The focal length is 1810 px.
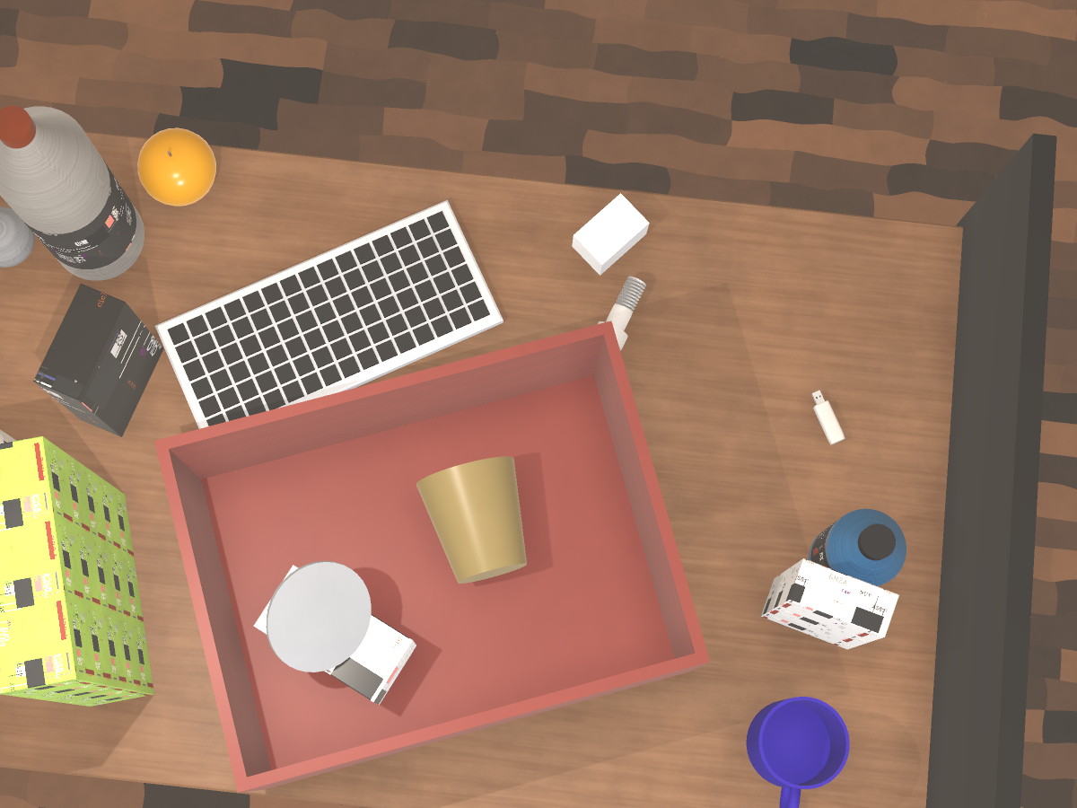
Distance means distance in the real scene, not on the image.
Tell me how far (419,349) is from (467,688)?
0.32 m

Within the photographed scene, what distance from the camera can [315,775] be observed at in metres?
1.63

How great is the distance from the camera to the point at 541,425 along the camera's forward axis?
1704 mm

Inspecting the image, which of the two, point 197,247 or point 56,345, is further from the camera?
point 197,247

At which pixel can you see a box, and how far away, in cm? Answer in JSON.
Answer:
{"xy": [829, 605], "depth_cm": 150.9}

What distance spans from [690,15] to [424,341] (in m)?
1.07

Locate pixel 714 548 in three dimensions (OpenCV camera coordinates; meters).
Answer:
(0.164, 0.135, 1.687)

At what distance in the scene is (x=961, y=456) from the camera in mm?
1655

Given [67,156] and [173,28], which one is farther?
[173,28]

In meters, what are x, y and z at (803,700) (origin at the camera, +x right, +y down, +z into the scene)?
(0.233, 0.260, 1.591)

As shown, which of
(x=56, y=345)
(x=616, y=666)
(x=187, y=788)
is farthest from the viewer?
(x=187, y=788)

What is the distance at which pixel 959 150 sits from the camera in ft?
8.40

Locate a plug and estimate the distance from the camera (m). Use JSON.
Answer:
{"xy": [827, 418], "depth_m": 1.701}

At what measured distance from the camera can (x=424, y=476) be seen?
1.69m

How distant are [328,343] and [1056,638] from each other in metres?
1.21

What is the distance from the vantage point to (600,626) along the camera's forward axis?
5.473 feet

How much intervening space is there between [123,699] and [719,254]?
27.33 inches

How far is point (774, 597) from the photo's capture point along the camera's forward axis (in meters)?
1.62

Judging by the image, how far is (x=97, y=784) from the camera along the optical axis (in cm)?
236.9
